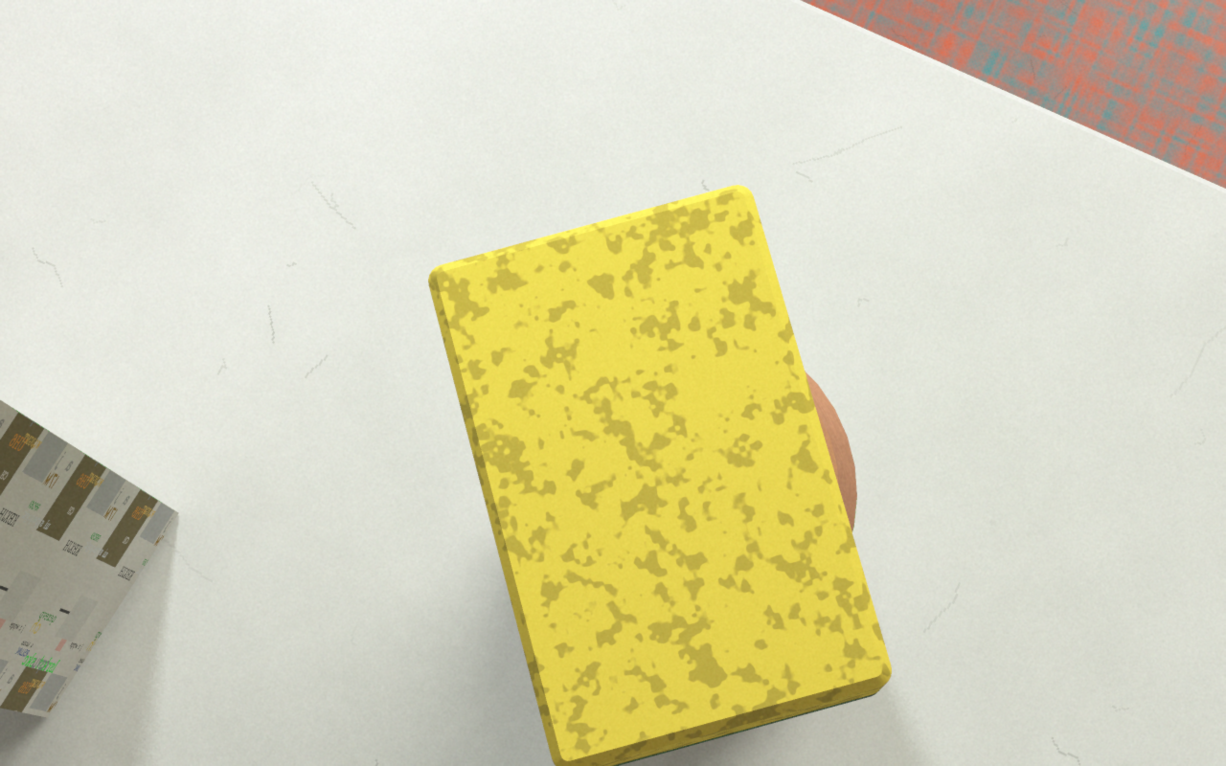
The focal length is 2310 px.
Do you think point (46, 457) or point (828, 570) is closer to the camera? Point (828, 570)
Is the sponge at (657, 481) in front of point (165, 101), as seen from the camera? Yes
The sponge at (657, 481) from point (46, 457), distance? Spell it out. One hundred fifty-one millimetres
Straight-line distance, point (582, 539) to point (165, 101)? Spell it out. Two hundred sixty-five millimetres
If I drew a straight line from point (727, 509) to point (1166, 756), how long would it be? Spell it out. Two hundred fourteen millimetres
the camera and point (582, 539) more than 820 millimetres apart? No
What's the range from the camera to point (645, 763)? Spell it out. Six hundred seventeen millimetres
